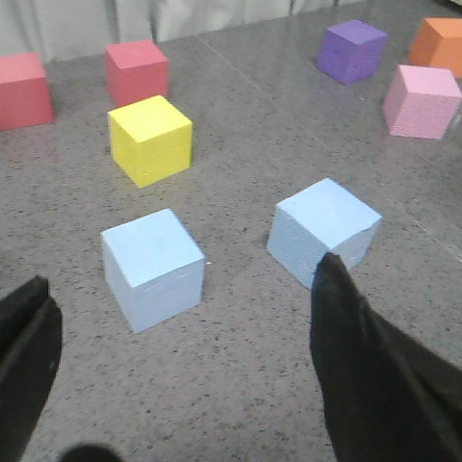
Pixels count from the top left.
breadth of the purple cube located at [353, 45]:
8.1 cm
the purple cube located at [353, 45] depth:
60.9 cm
